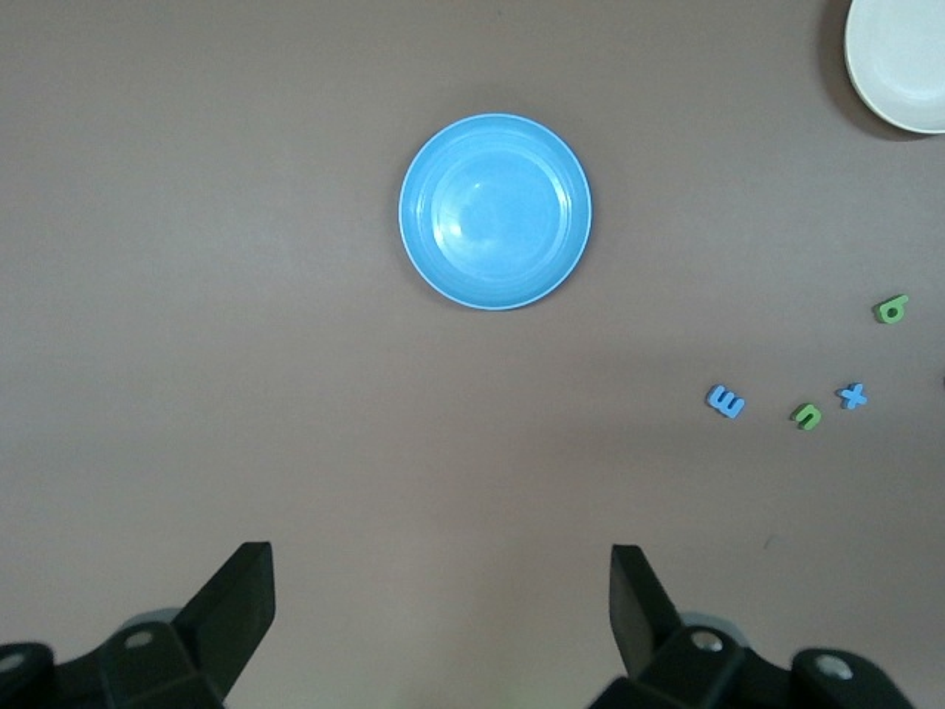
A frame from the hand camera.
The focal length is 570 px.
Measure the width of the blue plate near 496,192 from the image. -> 19.7 centimeters, roughly.
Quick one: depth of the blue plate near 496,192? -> Somewhere near 60.7 centimeters.
